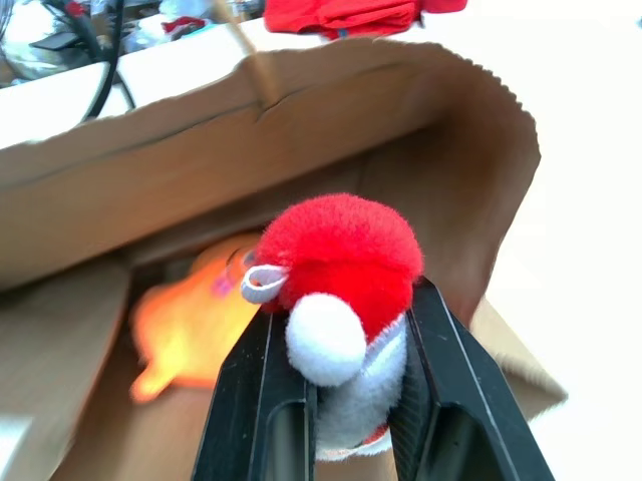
<question>Tell me the distance from the viewpoint to the red-and-white plush near (342, 290).
(1) 30.6 centimetres
(2) 6.4 centimetres
(3) 14.0 centimetres</question>
<answer>2</answer>
<question>What depth would a depth sensor at the camera report for point (286, 388)?
(1) 1.2 centimetres
(2) 13.0 centimetres
(3) 5.9 centimetres
(4) 2.7 centimetres</question>
<answer>3</answer>
<question>Depth comparison between point (407, 24) and point (304, 234): which is farther?
(1) point (407, 24)
(2) point (304, 234)</question>
<answer>1</answer>
<question>Find the distance between point (333, 242) and the camera.
(1) 9.6 centimetres
(2) 6.6 centimetres</question>
<answer>2</answer>
